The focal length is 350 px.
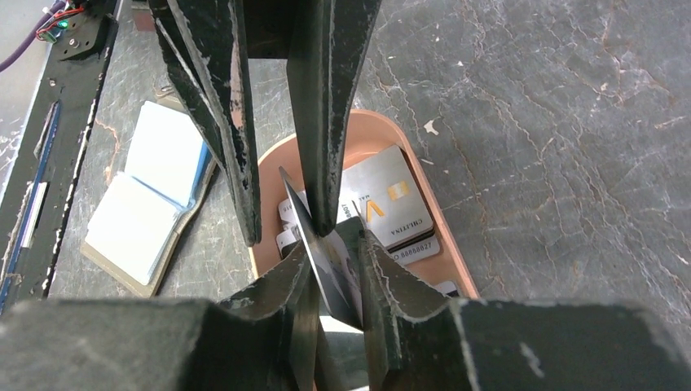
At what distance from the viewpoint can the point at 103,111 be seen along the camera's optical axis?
1.213ft

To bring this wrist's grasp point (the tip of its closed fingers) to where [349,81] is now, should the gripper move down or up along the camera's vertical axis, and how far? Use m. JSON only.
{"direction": "up", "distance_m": 0.051}

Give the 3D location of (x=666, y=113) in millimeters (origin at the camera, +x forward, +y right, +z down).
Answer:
(171, 158, -41)

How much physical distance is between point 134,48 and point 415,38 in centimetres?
31.5

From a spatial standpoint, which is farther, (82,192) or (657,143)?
(82,192)

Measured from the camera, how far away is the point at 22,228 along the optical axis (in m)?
0.363

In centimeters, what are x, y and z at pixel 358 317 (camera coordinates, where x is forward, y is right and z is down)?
(12.1, 0.5, 4.1)

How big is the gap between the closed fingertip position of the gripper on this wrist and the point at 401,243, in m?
0.058

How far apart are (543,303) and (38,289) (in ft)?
1.405

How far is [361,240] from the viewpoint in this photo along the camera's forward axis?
126 millimetres

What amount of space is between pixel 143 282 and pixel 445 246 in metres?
0.222

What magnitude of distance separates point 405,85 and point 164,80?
0.246 metres

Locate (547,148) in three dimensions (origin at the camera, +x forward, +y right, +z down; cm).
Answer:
(18.8, 10.9, -2.6)

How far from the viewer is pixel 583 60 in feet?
0.634

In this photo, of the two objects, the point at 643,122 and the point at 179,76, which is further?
the point at 643,122

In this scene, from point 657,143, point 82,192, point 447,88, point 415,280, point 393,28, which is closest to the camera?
point 415,280

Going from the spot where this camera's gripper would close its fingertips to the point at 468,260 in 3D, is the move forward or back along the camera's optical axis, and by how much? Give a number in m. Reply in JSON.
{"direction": "forward", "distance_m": 0.038}

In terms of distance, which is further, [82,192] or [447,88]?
[82,192]

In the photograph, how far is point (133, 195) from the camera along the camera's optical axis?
0.958 ft

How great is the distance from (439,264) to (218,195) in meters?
0.173

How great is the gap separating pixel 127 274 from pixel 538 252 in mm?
288

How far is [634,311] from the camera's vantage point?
3.3cm

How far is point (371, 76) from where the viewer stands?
0.247 meters

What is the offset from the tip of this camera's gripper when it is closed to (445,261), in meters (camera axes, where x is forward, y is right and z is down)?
(0.038, 0.056, 0.018)

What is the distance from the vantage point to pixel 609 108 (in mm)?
182

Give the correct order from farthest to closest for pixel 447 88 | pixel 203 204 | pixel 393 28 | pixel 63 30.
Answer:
pixel 63 30
pixel 203 204
pixel 393 28
pixel 447 88

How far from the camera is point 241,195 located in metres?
0.106
